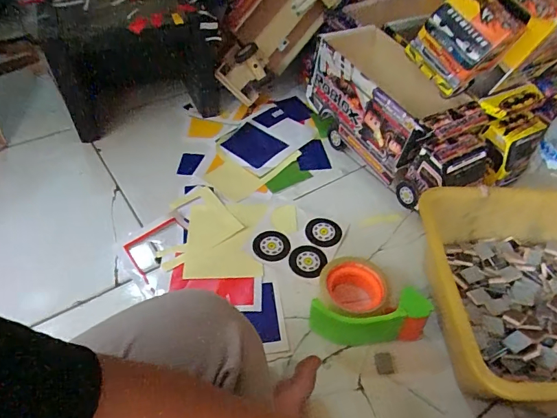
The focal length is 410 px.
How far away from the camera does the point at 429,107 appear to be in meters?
0.709

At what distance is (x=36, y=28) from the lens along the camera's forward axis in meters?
0.798

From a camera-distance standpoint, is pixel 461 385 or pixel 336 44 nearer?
pixel 461 385

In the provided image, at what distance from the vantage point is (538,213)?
57.2 centimetres

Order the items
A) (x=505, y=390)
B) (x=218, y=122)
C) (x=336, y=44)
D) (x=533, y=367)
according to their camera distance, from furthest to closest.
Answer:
(x=218, y=122), (x=336, y=44), (x=533, y=367), (x=505, y=390)

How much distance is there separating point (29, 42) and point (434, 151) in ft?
2.720

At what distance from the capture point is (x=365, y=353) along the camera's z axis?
519 mm

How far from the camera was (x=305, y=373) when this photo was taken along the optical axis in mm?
430

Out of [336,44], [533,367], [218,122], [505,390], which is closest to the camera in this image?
[505,390]

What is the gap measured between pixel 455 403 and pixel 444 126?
0.364 metres

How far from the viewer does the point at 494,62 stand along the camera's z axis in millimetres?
581

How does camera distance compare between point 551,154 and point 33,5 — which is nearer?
point 551,154

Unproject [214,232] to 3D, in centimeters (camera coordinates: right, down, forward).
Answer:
(-10.0, 3.7, 63.7)

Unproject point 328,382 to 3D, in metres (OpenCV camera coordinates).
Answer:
(0.061, 0.210, 0.492)

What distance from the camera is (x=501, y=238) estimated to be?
23.39 inches

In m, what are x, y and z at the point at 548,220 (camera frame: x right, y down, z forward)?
(0.385, 0.016, 0.578)

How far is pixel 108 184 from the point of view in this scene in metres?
0.701

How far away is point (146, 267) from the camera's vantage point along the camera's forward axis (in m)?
0.597

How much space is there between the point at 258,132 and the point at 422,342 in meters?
0.469

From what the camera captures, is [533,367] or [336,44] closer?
[533,367]

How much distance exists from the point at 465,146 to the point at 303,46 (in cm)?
42.7

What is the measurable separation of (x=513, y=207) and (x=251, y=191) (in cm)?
40.9

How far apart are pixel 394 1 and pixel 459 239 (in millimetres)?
598
